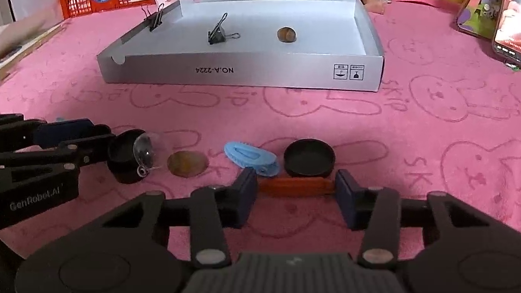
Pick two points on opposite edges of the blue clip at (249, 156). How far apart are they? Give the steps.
Real span ≈ 4.0 cm
Opposite edges: (224, 145), (280, 170)
Span in pixels = √((280 - 224)² + (170 - 145)²) = 61 px
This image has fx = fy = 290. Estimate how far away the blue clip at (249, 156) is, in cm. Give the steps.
Depth = focal length × real span / span in pixels = 290 × 4.0 / 61 = 19.0 cm
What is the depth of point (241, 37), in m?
0.356
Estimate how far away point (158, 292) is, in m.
0.042
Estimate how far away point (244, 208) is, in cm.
9.8
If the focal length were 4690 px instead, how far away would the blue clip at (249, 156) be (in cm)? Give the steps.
Depth = focal length × real span / span in pixels = 4690 × 4.0 / 61 = 307.5 cm
